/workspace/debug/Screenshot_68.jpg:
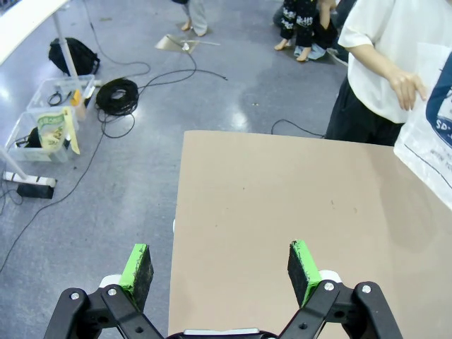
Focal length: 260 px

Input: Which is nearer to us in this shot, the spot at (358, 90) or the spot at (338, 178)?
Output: The spot at (338, 178)
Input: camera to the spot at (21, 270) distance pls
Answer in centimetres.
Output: Around 110.8 cm
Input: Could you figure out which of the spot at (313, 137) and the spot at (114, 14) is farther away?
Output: The spot at (114, 14)
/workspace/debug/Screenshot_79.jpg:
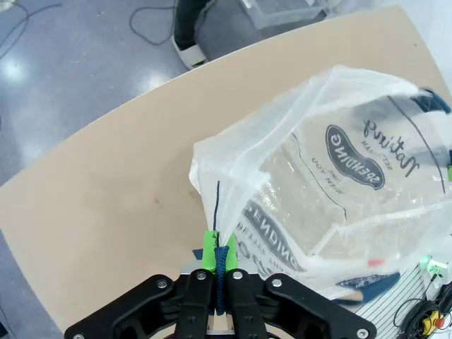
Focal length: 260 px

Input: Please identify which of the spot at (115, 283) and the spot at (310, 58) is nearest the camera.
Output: The spot at (115, 283)
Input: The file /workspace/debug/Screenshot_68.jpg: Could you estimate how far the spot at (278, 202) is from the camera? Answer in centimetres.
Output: Around 49.7 cm
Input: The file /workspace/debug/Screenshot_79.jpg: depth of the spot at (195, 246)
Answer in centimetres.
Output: Around 40.8 cm
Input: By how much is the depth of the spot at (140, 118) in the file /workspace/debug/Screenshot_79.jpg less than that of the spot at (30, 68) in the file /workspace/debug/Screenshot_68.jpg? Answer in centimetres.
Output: 171.5 cm
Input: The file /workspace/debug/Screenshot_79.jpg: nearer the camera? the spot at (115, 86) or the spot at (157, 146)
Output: The spot at (157, 146)
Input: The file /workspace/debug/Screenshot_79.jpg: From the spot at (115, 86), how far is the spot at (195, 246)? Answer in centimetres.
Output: Around 114.6 cm
